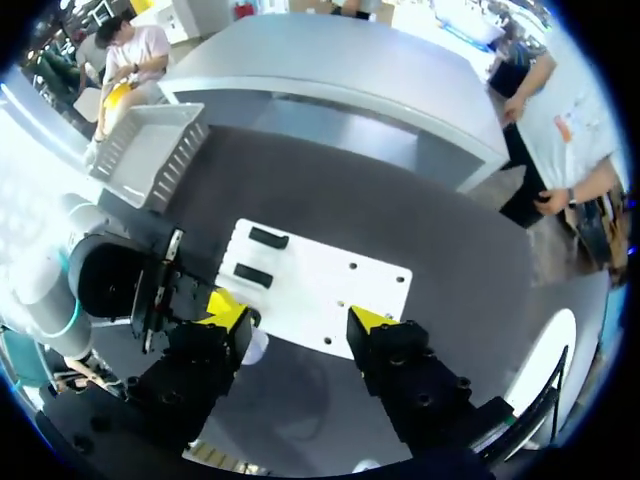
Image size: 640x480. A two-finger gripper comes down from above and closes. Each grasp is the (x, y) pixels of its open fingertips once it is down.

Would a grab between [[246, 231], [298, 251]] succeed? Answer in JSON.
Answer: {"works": true}

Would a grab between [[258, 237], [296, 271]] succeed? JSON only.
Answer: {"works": false, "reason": "finger_hits_object"}

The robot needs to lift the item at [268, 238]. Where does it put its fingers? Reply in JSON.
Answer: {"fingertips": [[267, 253], [275, 229]]}

